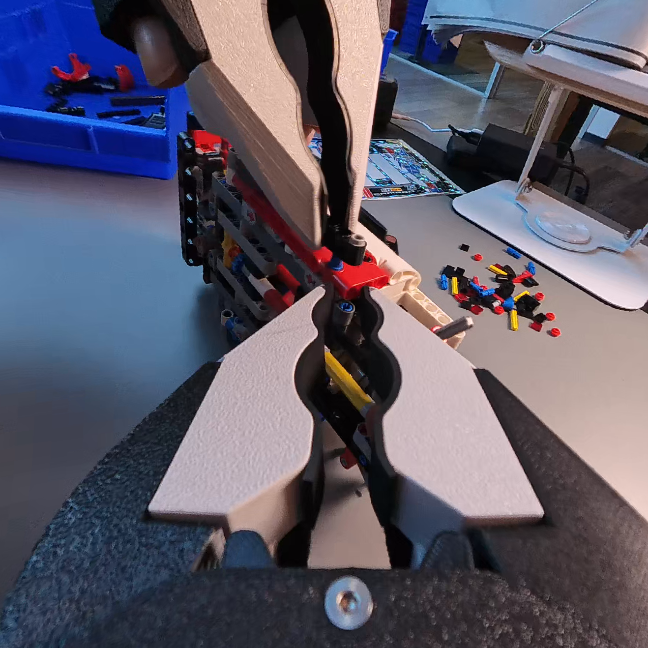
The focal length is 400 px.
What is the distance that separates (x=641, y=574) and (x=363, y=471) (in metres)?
0.11

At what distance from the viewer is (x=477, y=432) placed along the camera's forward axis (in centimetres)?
7.6

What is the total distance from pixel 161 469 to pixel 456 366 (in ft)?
0.22

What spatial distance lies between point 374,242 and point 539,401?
18.5cm

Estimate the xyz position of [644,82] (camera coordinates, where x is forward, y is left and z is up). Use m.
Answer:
(0.294, -0.254, 0.190)

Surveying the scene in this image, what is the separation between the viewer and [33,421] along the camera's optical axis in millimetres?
218

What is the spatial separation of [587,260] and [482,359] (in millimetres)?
224

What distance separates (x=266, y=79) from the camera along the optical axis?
11.2cm

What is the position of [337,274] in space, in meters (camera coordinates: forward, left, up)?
(0.146, -0.006, 0.018)

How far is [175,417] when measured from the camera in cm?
8.3

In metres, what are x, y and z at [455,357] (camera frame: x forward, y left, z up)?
(0.096, -0.033, -0.008)

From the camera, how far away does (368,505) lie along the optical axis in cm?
20.4

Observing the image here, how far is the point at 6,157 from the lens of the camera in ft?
1.29

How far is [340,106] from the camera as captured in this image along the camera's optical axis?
4.98 inches

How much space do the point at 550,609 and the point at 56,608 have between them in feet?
0.21

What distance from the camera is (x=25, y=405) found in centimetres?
22.4

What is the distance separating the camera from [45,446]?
0.21 metres
